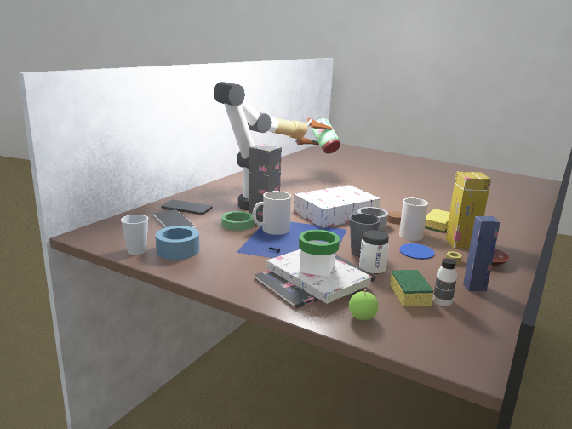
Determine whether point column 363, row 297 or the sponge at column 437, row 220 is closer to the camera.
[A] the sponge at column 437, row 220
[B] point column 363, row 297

[B] point column 363, row 297

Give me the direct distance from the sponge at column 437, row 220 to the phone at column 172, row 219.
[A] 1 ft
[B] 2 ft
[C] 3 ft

[C] 3 ft

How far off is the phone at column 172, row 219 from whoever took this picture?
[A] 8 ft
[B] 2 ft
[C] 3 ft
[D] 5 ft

[D] 5 ft

